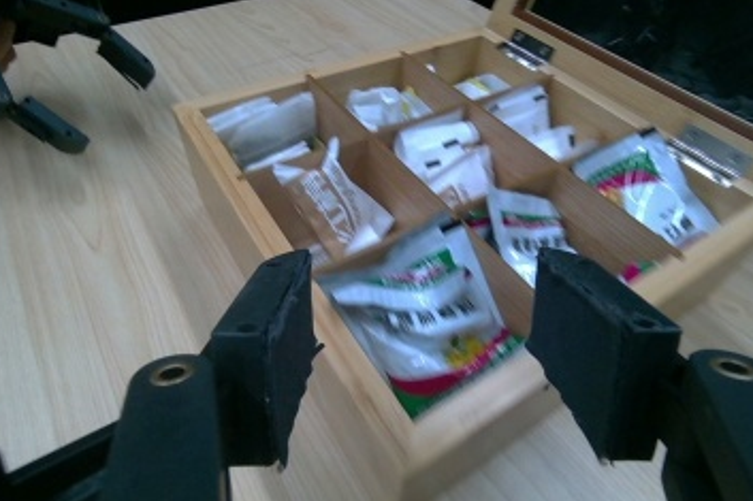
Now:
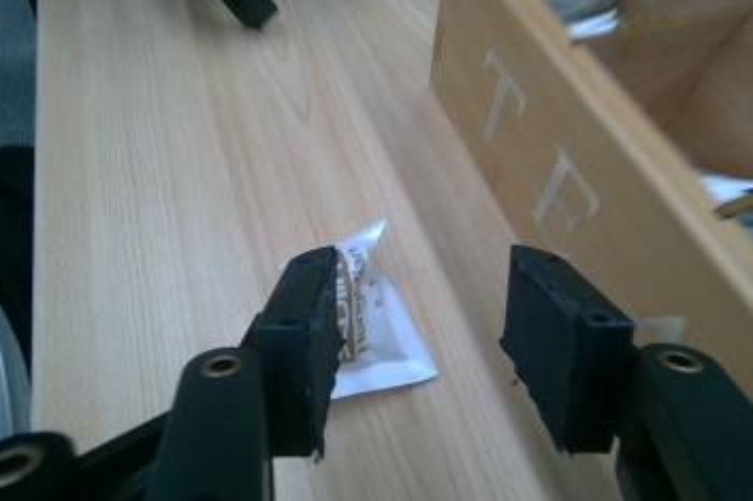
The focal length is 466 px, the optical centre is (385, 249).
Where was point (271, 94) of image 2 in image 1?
[67, 233]
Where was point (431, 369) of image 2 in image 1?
hidden
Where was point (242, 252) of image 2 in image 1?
[31, 369]
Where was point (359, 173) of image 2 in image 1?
[139, 285]
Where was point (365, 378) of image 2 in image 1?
hidden
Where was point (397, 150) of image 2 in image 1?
[172, 261]
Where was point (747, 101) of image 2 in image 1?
[386, 191]
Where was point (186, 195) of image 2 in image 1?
out of view
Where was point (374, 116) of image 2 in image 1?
[155, 237]
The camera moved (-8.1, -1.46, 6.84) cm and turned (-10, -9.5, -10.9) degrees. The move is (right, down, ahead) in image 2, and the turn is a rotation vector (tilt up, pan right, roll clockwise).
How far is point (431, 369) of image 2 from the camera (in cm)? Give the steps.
Same point in image 1: hidden, so can't triangulate
Depth by eye ≈ 16.5 cm
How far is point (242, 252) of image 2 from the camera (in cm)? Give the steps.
Same point in image 1: (31, 369)
Lens distortion: small
With the camera's turn undone = (31, 369) rotated by (10, 9.5, 10.9) degrees = (138, 224)
Shift in x = 138 − 242 = -104 px
Pixels from centre = 138 − 385 = -247 px
Depth = (focal length × move right − pixels from centre × move ahead) / shift = (466 × (-8.1) − (-247) × 6.84) / (-104) = (-3774.6 − (-1689.48)) / (-104) = -2085.12 / (-104) = 20.0 cm
